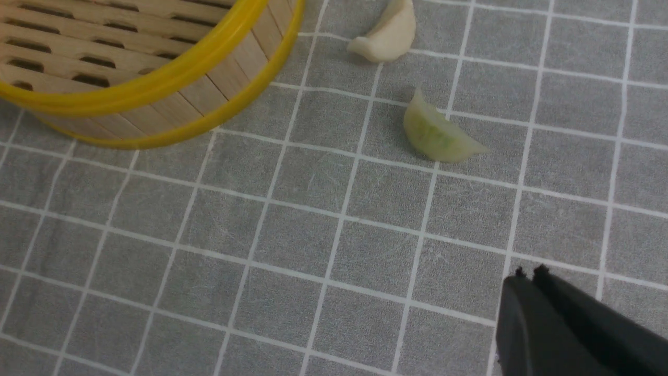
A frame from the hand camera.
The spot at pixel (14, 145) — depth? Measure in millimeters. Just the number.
337

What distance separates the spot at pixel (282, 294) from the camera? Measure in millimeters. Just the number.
284

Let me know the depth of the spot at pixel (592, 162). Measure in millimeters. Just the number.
279

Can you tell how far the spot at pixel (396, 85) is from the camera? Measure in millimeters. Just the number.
311

